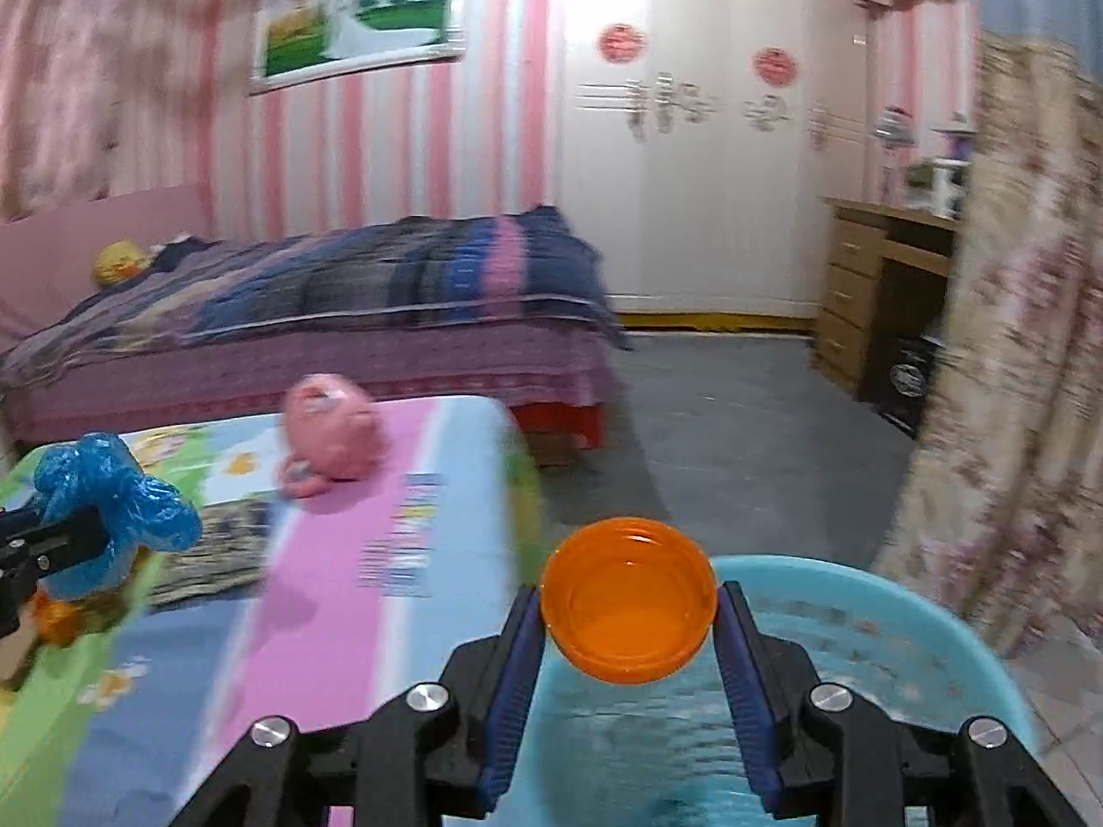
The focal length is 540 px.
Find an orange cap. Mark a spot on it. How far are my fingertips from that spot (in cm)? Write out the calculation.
Where the fingertips would meet: at (630, 604), depth ≈ 12.9 cm
Orange cap: at (626, 586), depth ≈ 11.9 cm
Ahead = object depth - fingertip depth = 11.9 - 12.9 = -1.0 cm
Right of the fingertips ≈ -0.1 cm
Down from the fingertips ≈ -0.7 cm
Total distance = √(ahead² + right² + down²) = √((-1.0)² + (-0.1)² + (-0.7)²) = 1.2 cm
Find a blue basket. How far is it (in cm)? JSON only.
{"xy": [616, 768], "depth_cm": 31.8}
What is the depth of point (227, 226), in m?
2.421
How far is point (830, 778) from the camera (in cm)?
6.1
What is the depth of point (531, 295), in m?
1.086
